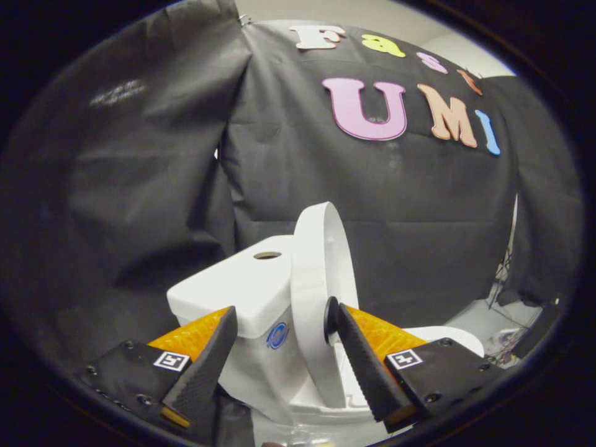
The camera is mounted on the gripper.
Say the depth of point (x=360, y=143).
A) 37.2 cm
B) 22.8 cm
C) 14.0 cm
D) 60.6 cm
D) 60.6 cm
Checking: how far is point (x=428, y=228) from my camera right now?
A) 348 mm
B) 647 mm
B) 647 mm
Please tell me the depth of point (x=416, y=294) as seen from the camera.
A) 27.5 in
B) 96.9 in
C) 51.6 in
A) 27.5 in
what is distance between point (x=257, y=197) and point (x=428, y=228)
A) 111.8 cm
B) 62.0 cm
B) 62.0 cm
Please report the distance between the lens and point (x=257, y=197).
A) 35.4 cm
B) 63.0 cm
B) 63.0 cm
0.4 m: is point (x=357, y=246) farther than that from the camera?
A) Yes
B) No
A) Yes
